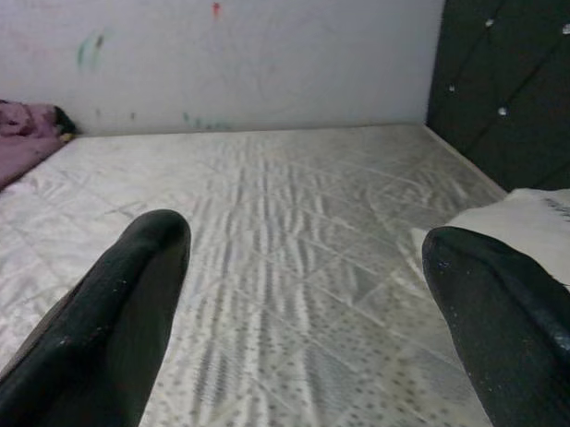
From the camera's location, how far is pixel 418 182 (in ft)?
3.134

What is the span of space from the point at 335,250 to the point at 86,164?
81.4cm

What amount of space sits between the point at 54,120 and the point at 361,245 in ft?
3.586

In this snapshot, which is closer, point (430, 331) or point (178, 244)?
point (178, 244)

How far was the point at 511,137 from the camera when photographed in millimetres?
864

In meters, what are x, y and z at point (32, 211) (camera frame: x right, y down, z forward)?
(-0.593, -0.004, 0.880)

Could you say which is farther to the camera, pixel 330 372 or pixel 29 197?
pixel 29 197

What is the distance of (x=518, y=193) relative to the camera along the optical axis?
63.6 cm

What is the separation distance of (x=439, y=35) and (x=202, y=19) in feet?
2.443

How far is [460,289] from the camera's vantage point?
86 millimetres

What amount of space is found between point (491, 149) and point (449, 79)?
31.4 centimetres

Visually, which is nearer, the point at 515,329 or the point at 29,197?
the point at 515,329

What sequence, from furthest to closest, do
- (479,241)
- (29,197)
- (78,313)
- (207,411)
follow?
(29,197), (207,411), (479,241), (78,313)

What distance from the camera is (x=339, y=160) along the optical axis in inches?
42.87

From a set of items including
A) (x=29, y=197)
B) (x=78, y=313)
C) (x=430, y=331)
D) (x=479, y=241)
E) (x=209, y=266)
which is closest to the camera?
(x=78, y=313)

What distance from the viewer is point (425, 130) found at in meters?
1.260

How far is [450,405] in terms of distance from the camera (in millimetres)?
451

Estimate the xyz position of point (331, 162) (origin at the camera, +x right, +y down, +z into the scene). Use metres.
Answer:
(0.130, -0.144, 1.071)

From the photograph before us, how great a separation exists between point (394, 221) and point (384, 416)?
442 mm

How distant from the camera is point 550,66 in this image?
0.741 metres

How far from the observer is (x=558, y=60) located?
2.368ft

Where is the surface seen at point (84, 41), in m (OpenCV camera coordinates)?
(-0.640, -0.552, 1.198)

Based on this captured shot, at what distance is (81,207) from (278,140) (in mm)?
619
